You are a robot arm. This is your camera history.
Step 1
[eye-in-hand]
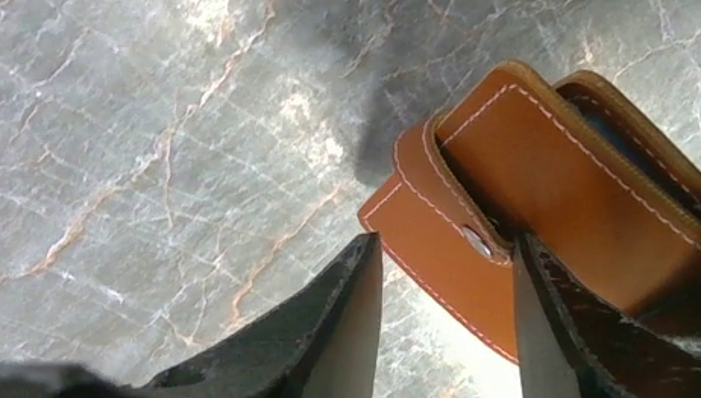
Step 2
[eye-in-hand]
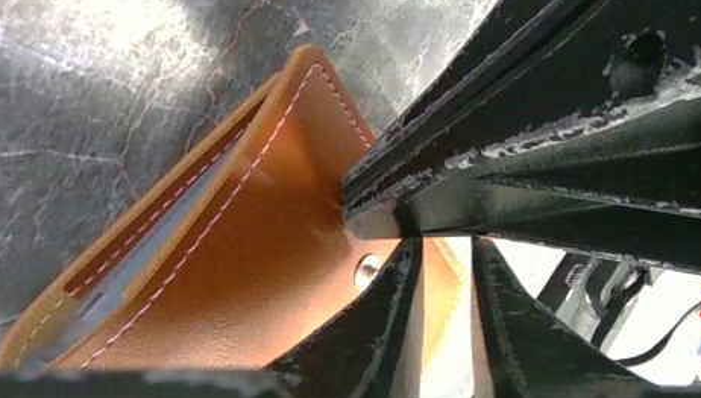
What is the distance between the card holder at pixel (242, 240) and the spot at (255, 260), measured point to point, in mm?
6 millimeters.
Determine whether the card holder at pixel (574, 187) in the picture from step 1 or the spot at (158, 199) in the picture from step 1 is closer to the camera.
The card holder at pixel (574, 187) in the picture from step 1.
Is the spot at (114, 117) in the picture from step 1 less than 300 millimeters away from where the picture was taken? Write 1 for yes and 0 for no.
1
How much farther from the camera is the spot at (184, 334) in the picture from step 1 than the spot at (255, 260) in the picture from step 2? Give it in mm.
107 millimeters.
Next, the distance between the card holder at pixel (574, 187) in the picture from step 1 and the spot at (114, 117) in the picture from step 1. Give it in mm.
128 millimeters.
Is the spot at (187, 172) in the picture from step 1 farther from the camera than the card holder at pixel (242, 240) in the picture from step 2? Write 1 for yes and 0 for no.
1
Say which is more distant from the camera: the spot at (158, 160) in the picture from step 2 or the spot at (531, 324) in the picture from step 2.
The spot at (158, 160) in the picture from step 2.
